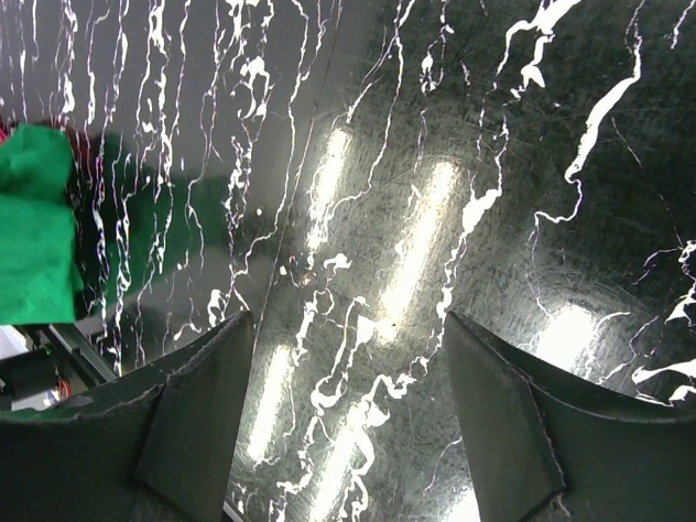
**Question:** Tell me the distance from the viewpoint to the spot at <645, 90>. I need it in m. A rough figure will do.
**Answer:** 0.18 meters.

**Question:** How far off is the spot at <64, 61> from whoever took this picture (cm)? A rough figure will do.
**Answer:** 48 centimeters.

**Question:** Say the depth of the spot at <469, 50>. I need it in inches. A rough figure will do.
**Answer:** 9 inches.

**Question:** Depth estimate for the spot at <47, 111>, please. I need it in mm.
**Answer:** 521 millimeters.

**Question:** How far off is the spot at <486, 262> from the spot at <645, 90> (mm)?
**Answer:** 104 millimeters.

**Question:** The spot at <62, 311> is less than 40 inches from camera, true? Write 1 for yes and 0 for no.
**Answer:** 1

